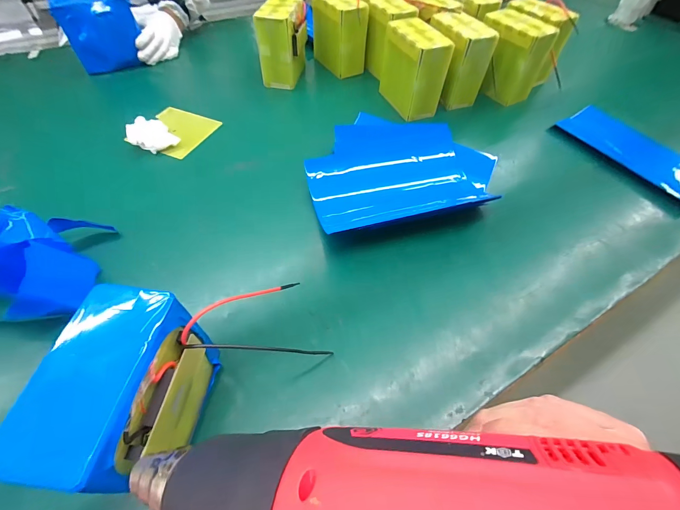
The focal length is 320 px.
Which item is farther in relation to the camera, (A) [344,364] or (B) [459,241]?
(B) [459,241]

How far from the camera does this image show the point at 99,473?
0.207 meters

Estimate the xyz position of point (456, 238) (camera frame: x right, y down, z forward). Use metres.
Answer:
(0.182, -0.026, 0.500)

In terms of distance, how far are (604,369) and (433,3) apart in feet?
5.127

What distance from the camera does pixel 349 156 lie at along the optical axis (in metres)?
0.564

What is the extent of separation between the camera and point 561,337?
16.28 inches

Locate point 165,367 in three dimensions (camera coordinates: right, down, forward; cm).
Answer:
(-14.8, 9.5, 26.9)

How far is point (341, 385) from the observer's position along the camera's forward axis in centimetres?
37.1

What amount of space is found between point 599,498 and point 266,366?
34.2 cm

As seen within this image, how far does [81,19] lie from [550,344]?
1062 millimetres

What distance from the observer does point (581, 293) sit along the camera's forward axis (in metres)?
0.447

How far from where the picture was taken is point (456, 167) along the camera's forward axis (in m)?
0.579

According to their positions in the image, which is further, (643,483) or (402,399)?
(402,399)

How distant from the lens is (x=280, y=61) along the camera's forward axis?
703mm

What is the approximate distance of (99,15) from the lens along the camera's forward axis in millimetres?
687

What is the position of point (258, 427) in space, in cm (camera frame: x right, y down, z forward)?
(-8.9, 18.8, 34.7)

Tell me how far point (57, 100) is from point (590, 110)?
117.3cm

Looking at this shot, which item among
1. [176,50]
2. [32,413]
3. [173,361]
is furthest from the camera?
[176,50]

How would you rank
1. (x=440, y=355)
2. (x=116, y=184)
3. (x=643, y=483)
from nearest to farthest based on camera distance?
(x=643, y=483) < (x=440, y=355) < (x=116, y=184)

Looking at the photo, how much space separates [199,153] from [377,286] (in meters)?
0.431

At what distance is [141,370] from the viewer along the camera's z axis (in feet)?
0.788

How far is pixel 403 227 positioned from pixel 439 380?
242 millimetres

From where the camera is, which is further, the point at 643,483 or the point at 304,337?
the point at 304,337
